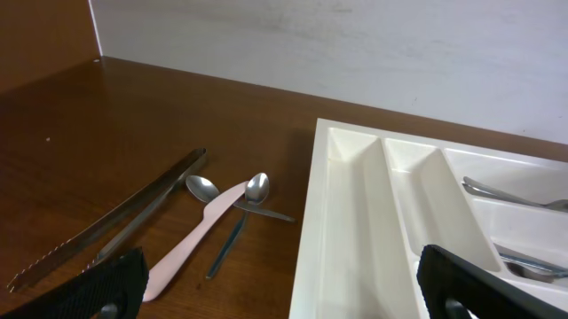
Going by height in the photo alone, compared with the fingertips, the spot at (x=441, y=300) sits lower.
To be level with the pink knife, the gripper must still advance 11.1 cm.
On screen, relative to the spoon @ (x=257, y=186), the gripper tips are lower.
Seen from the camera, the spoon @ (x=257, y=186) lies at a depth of 33.1 cm.
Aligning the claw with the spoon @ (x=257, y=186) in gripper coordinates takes 3.1 cm to the left and 10.0 cm down.
